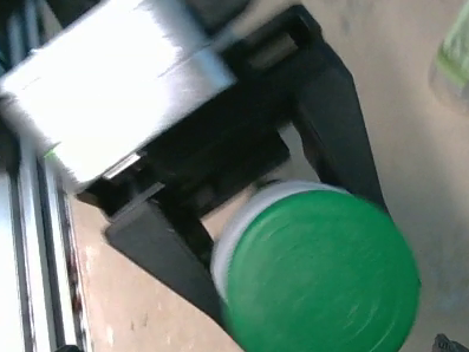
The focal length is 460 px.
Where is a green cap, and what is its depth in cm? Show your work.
Pixel: (319, 288)
Edge pixels: (244, 348), (389, 217)
Apparent size = √((389 − 244)² + (348 − 217)²) = 195 px
Real size ≈ 3.9 cm
Distance = focal length × real size / apparent size = 460 × 3.9 / 195 = 9.2 cm
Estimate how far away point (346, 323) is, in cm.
8.9
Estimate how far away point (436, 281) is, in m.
0.343
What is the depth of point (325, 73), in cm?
14.9
